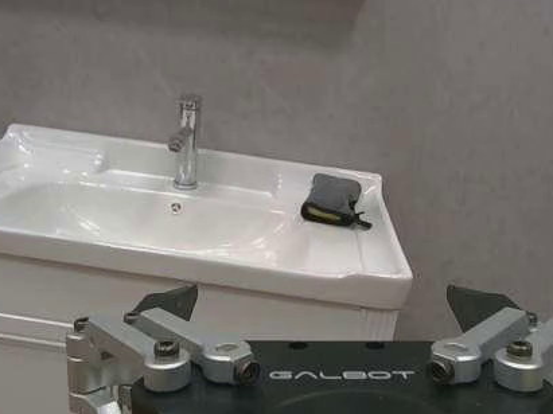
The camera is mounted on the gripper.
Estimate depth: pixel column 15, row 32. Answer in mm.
Pixel column 15, row 32 sits about 1052mm away.
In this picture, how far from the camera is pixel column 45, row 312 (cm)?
71.6cm from the camera.
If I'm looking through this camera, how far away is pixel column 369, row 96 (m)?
The depth is 1.032m.
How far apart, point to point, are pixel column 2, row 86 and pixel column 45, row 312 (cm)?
The distance is about 59.7cm.
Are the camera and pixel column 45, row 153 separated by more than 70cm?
yes
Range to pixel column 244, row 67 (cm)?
The depth is 103.7cm.
